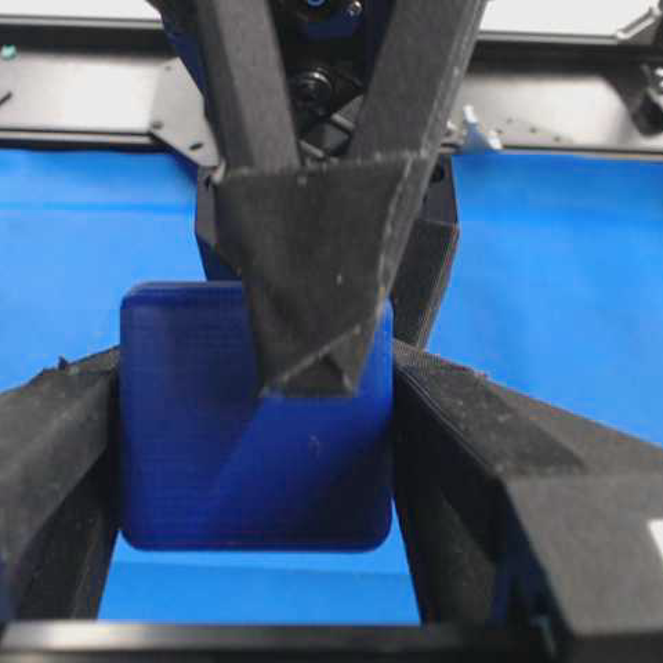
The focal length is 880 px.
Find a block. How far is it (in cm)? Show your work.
Pixel: (238, 442)
Endpoints: (120, 417), (390, 417)
Span in the image = 390 - 120 = 270 px
Actual span ≈ 4.1 cm
Distance = focal length × actual span / span in the image = 880 × 4.1 / 270 = 13.4 cm
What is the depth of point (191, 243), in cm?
57.1
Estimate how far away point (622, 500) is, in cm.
8.9
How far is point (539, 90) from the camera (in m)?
0.71
